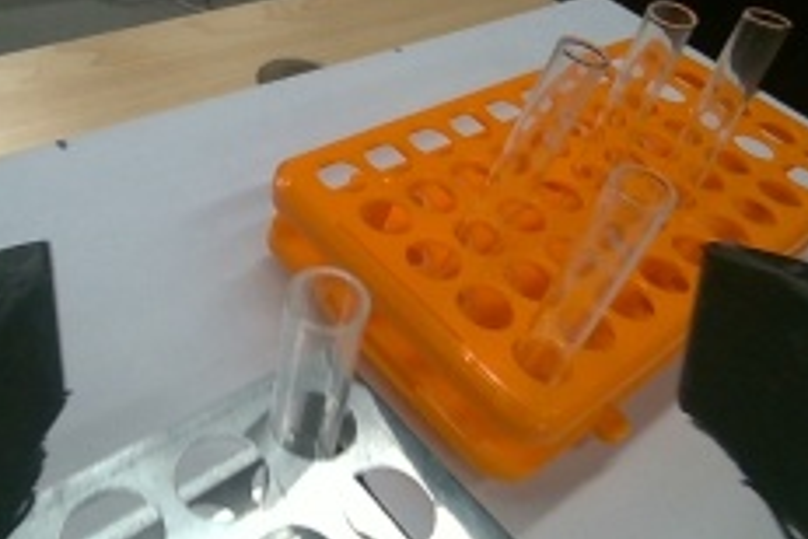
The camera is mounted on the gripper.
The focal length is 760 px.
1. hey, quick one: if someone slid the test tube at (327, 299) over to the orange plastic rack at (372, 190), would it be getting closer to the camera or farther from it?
farther
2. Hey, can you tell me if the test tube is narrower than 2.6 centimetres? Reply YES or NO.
YES
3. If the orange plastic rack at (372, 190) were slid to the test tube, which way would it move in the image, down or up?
down
